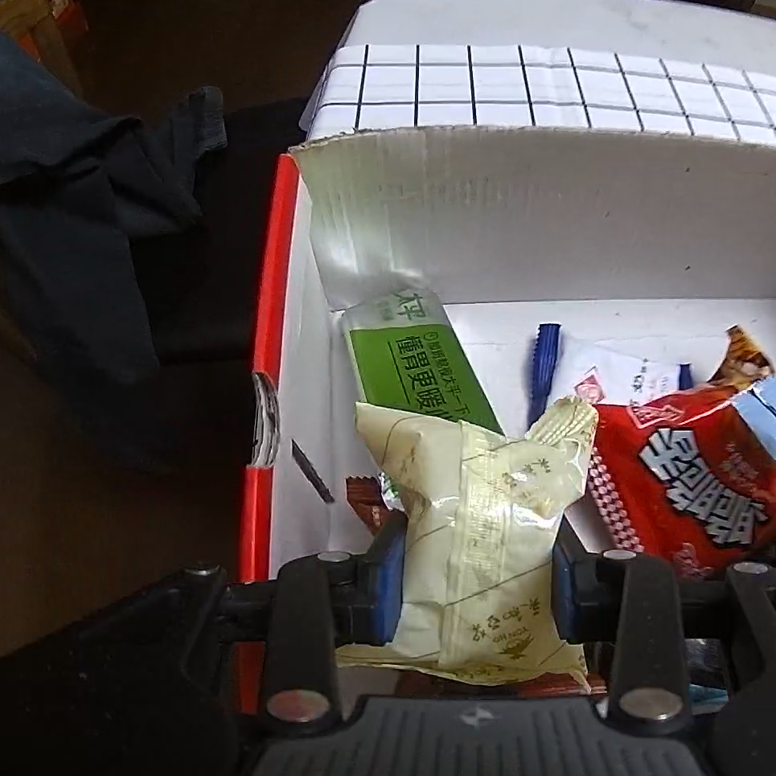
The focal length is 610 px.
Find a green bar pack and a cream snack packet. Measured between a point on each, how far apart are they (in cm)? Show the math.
Green bar pack: pixel (418, 356), depth ≈ 24.3 cm
Cream snack packet: pixel (474, 533), depth ≈ 12.9 cm
Difference in the image plane ≈ 4.9 cm
Depth difference = 24.3 − 12.9 = 11.4 cm
Distance = √(difference in the image plane² + depth difference²) = √(4.9² + 11.4²) = 12.4 cm
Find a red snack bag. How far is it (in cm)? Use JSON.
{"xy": [691, 485], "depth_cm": 22.7}
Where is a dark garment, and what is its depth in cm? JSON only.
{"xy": [24, 171], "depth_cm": 46.0}
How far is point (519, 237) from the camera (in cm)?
25.9
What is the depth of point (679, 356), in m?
0.29
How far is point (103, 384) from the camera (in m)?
0.60
